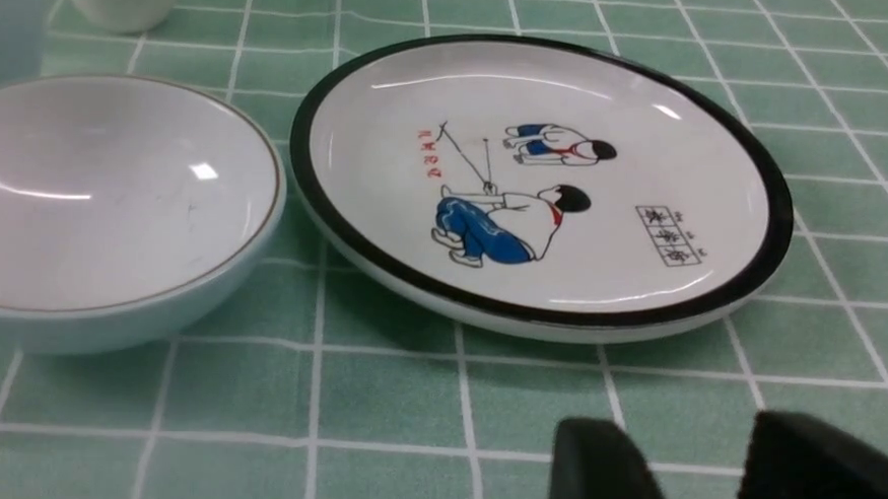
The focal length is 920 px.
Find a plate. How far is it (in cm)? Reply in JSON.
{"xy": [542, 189], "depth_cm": 38.0}
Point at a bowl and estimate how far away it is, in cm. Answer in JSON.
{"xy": [73, 214], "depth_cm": 34.4}
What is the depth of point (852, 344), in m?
0.335
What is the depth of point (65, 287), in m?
0.318
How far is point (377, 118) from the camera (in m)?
0.404
